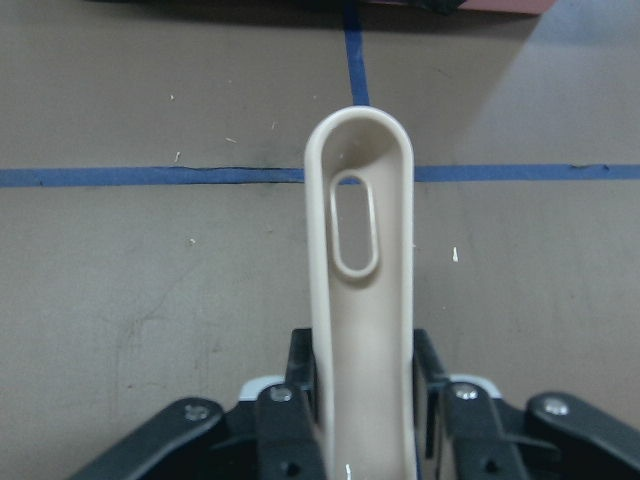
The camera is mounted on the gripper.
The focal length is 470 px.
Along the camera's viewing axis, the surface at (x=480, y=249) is 25.2 centimeters out.
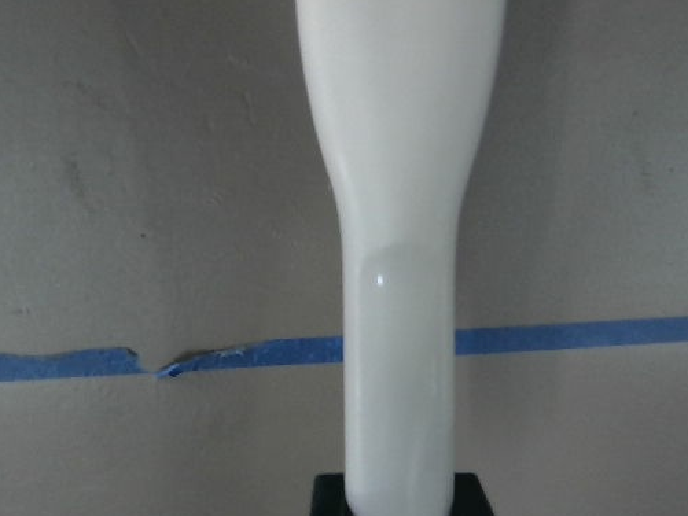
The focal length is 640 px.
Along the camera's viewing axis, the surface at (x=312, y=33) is 12.9 centimeters out.
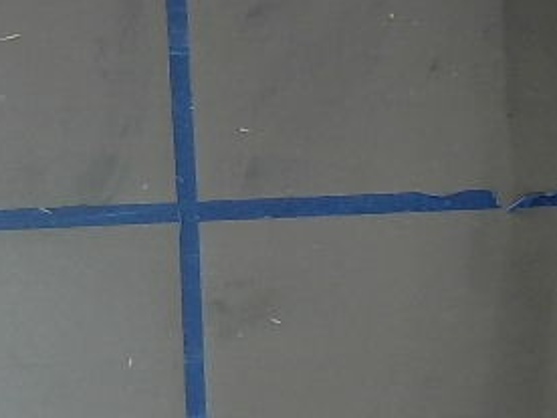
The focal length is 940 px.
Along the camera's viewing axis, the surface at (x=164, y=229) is 45.5 centimeters out.
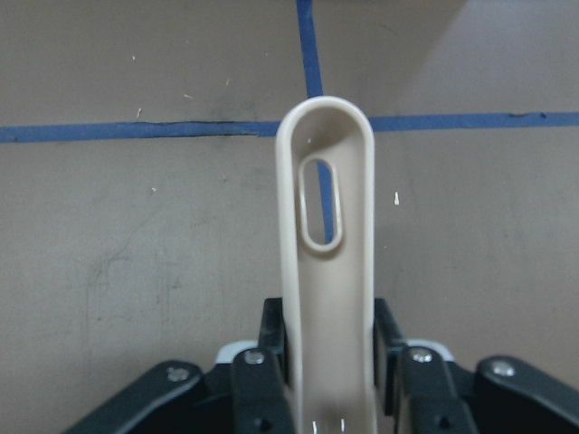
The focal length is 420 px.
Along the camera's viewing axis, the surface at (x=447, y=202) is 24.7 centimeters out.
